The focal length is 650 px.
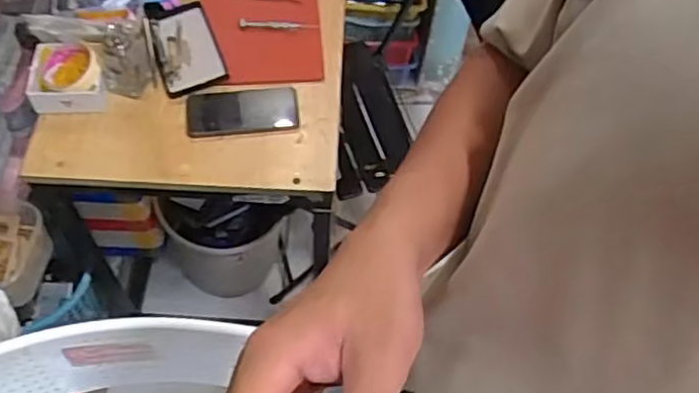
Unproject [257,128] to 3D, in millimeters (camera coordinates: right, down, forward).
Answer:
(-136, -100, 957)

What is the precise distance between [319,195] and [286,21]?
31.5 centimetres

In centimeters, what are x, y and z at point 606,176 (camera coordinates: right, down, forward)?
(10.4, -0.8, 26.8)

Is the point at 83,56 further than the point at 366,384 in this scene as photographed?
Yes

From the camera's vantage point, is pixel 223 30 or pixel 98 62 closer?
pixel 98 62

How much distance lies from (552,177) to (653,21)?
7.5 centimetres

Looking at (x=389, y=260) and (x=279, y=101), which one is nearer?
(x=389, y=260)

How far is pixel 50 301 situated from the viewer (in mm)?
1273

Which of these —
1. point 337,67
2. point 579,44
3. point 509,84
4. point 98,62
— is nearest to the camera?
point 579,44

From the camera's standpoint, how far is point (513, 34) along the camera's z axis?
409 mm

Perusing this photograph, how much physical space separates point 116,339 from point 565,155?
585 millimetres

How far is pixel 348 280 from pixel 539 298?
0.289ft

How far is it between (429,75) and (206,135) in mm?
911

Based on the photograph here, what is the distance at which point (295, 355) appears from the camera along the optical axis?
0.909 feet

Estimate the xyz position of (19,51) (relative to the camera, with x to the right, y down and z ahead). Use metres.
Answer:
(-0.516, -0.227, 1.007)

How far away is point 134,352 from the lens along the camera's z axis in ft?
2.486

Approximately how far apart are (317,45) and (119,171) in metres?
0.364

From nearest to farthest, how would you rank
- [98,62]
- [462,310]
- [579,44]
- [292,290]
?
[579,44] < [462,310] < [98,62] < [292,290]

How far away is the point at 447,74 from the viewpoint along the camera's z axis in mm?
1718

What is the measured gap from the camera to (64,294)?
4.183ft

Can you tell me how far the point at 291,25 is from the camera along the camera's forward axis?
41.22 inches

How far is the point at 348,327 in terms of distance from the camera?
284 millimetres

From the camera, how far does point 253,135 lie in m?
0.951
